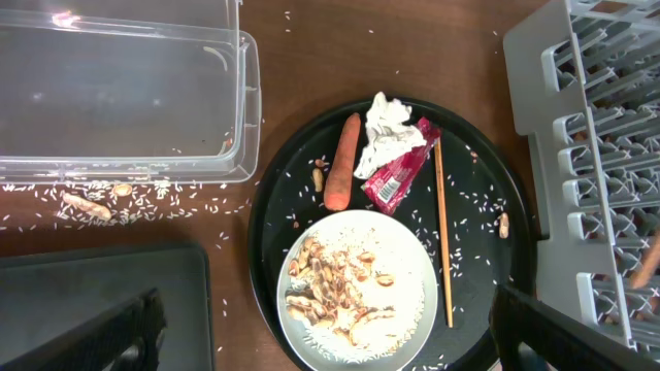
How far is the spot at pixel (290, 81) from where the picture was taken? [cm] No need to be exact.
43
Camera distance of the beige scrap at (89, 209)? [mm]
351
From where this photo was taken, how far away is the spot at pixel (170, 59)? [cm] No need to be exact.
39
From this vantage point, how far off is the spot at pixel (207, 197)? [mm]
380
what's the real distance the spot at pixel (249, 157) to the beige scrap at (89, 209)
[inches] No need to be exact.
7
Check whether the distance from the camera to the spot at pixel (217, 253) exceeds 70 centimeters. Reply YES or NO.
NO
